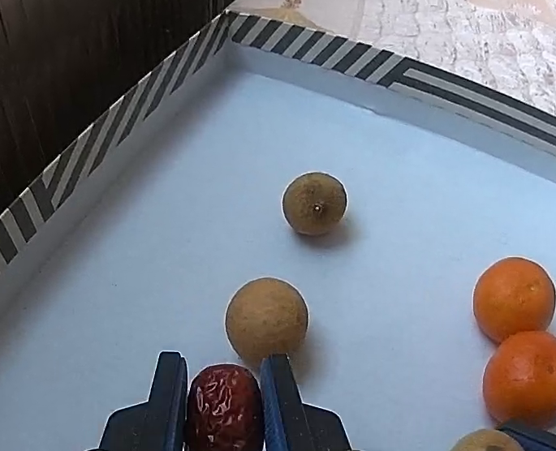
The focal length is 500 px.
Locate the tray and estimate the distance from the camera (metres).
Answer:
(32, 208), 0.159 metres

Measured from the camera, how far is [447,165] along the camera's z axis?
0.769ft

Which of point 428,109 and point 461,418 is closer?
point 461,418

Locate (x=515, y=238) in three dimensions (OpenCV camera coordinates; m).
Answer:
(0.107, 0.005, 0.207)

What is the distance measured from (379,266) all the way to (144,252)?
0.090 m

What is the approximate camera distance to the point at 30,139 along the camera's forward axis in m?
0.335

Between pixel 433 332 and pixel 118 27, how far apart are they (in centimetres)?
37.9

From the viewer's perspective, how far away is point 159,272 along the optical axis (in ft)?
0.591

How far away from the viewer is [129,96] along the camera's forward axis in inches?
7.60

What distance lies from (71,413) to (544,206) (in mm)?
226

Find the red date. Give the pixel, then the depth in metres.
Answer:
(224, 423), 0.099 metres

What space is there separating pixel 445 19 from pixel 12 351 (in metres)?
0.373

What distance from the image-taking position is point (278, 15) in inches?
13.07

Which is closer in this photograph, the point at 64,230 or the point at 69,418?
the point at 69,418

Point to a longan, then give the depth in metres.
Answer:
(265, 318), 0.145 metres

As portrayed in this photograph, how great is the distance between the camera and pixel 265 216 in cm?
20.2

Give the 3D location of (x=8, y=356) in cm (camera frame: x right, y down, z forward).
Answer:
(-9.3, 4.5, 15.0)

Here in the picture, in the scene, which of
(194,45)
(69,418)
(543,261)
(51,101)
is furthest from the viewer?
(51,101)

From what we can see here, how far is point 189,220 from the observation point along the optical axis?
197 mm

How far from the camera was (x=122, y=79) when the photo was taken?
1.476ft
